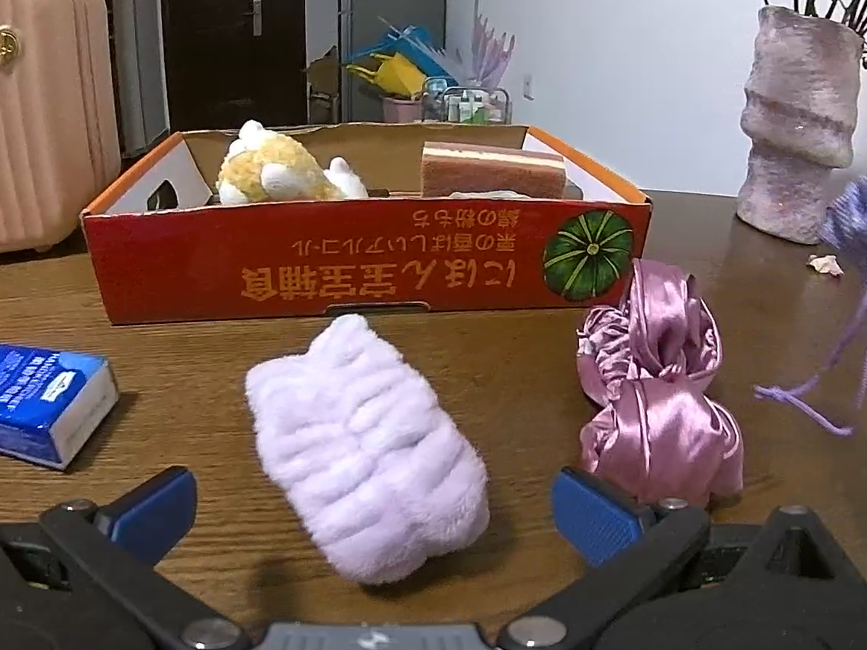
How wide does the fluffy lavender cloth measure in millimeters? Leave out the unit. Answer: 54
